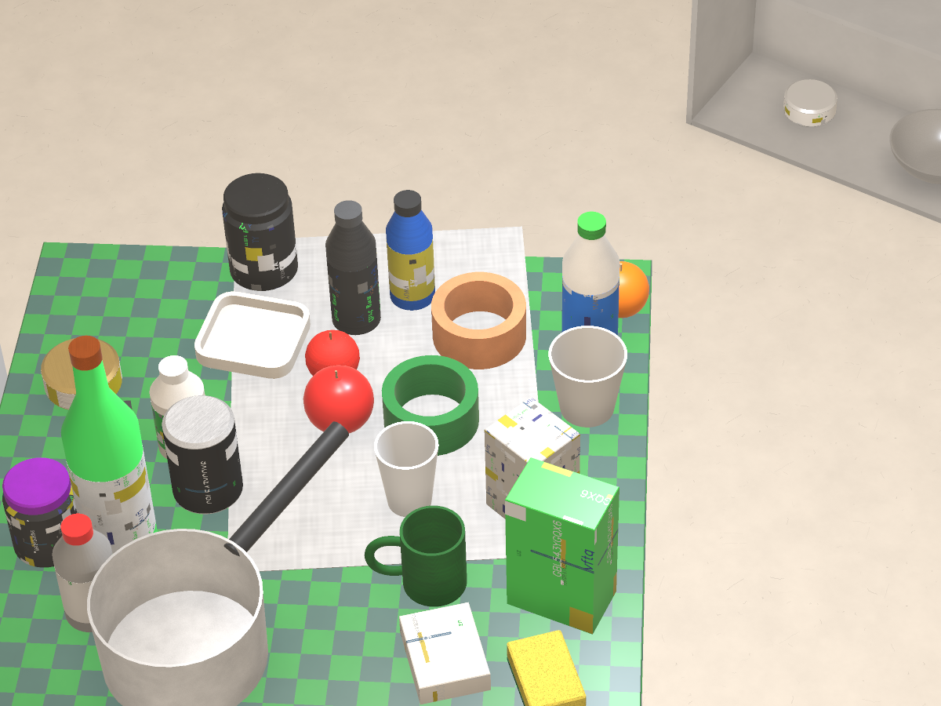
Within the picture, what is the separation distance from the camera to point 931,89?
4031mm

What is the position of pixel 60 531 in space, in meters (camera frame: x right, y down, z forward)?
(-0.414, 0.180, 2.547)

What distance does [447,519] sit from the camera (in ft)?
8.30

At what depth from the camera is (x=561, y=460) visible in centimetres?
254.0

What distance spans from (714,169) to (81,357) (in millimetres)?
1832

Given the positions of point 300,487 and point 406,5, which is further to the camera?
point 406,5

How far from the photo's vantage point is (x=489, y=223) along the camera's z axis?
3938mm

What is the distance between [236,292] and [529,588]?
0.55m

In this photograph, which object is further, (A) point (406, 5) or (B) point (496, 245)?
(A) point (406, 5)

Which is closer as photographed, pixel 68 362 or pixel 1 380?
pixel 68 362

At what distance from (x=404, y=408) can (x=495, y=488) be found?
0.599 ft

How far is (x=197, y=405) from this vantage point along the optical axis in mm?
2586

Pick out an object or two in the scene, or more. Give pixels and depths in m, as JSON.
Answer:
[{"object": "jar", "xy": [259, 232], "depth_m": 2.783}, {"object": "cup", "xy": [587, 373], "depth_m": 2.726}]

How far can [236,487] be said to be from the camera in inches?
103.24

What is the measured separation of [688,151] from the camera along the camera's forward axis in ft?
13.27

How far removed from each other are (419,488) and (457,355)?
0.22 m

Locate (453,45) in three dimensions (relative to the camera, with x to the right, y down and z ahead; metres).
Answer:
(-0.028, -0.517, 4.243)

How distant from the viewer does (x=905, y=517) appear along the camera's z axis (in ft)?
11.49
